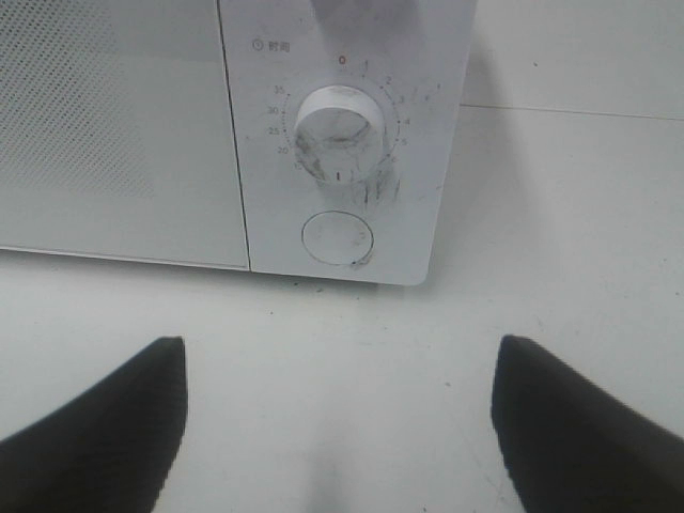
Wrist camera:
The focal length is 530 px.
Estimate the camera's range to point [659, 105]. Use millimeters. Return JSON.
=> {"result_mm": 494}
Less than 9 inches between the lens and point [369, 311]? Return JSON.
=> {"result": false}
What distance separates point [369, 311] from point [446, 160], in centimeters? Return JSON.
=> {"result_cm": 9.9}
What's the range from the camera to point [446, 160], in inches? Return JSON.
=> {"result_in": 9.1}
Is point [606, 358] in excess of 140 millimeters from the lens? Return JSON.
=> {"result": true}
